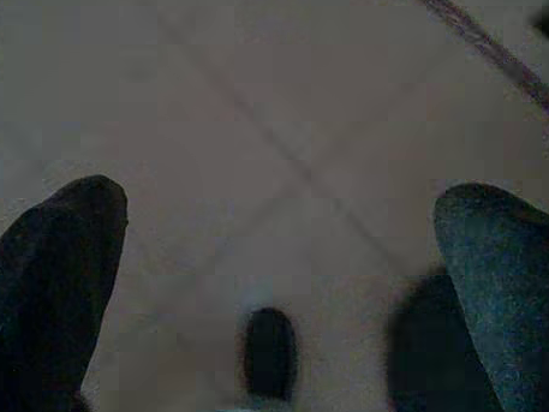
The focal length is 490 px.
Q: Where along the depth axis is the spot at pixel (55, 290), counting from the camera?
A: 2.6 inches.
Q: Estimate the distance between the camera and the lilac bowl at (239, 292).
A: The camera can't see the lilac bowl from here.
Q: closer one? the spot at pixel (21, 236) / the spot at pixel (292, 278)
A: The spot at pixel (21, 236).
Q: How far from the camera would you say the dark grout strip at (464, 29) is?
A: 27.3 inches.
